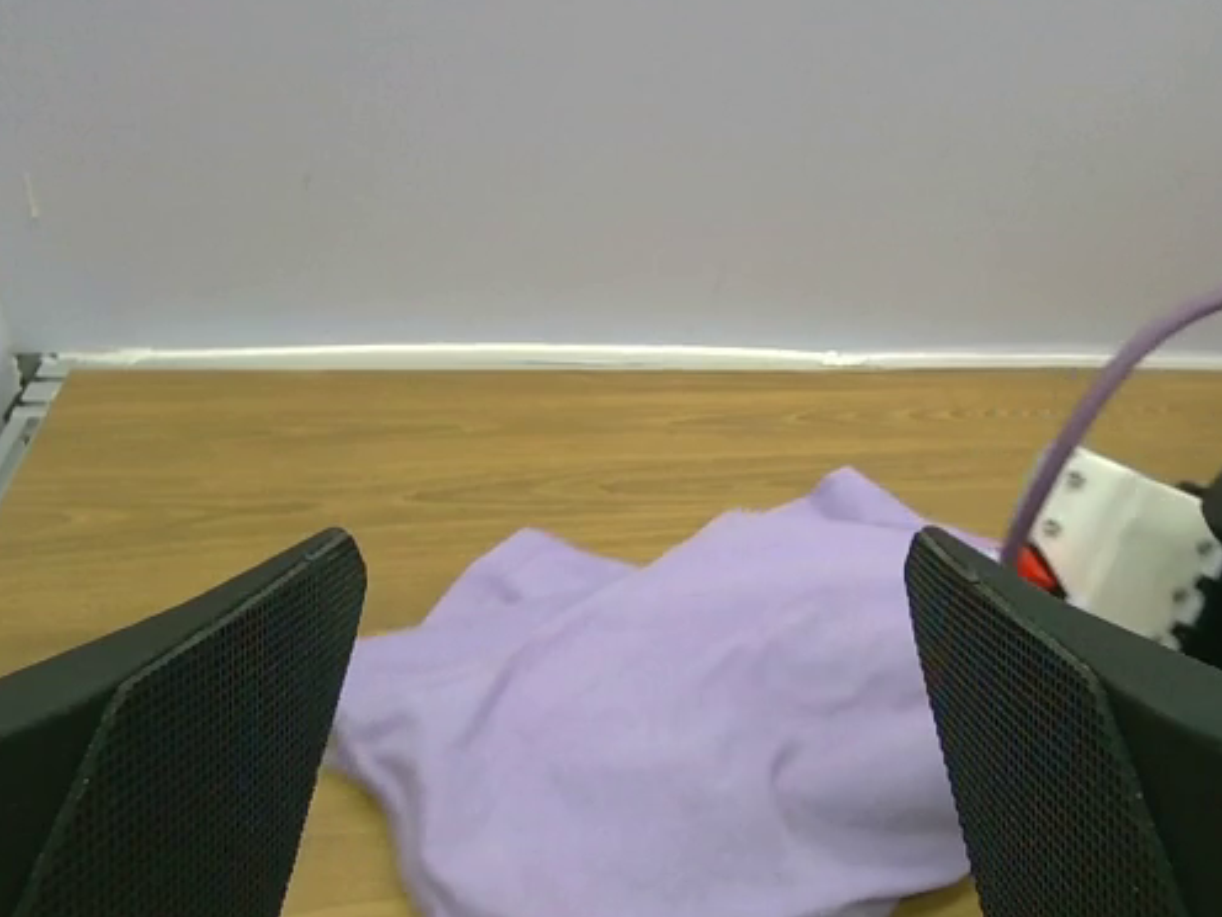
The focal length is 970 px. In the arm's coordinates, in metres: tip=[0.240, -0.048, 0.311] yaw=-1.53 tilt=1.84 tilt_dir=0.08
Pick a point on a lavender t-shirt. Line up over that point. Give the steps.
Lavender t-shirt: at (663, 792)
Where the gripper would land: below the image
Error right in the image: about 0.041 m
Error up in the image: about 0.163 m
Image right, in the arm's axes = (cos(yaw), sin(yaw)) = (cos(-1.53), sin(-1.53)) = (0.041, -0.999)
Image up, in the arm's axes = (-sin(yaw), cos(yaw)) = (0.999, 0.041)
Move = error right * image right + error up * image up = 0.041 * (0.041, -0.999) + 0.163 * (0.999, 0.041) = (0.165, -0.034) m
Goal = tip + move = (0.240, -0.048) + (0.165, -0.034) = (0.405, -0.082) m
Distance to move = sqrt(0.165^2 + (-0.034)^2) = 0.168 m
Lined up before moving (within 0.02 m)? 0.168 >= 0.02, so no
